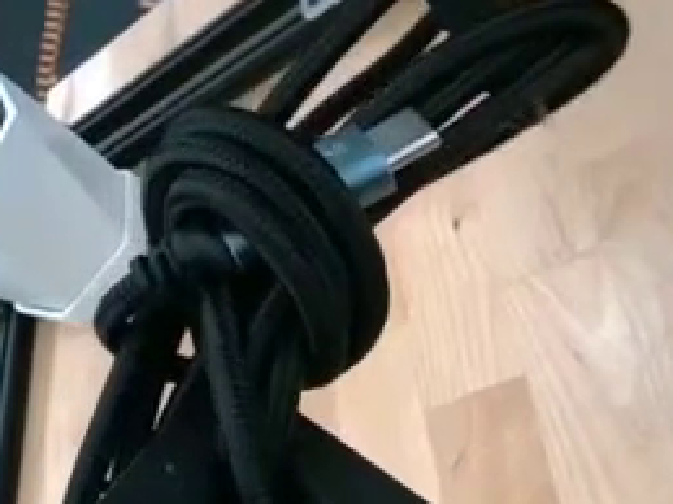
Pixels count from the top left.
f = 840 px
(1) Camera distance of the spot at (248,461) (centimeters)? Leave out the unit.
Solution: 8.6
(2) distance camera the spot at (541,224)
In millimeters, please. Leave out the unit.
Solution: 407
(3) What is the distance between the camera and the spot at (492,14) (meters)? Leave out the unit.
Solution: 0.125
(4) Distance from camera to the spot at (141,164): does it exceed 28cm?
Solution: yes
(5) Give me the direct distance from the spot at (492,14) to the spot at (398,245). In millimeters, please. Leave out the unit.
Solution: 326
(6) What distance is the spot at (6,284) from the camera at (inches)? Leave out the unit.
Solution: 20.9
